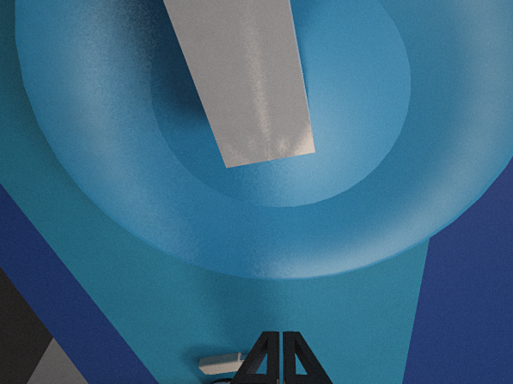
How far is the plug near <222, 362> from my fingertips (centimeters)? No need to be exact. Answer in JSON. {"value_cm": 22}
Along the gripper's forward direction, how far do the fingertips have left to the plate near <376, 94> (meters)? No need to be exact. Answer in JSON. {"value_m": 0.07}
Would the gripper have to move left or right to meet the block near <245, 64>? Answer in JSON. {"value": "left"}
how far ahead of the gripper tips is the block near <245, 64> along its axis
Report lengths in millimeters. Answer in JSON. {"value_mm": 33}
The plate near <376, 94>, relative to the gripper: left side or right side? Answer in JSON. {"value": "right"}
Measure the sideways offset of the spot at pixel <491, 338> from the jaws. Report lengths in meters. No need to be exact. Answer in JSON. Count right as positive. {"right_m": 0.17}
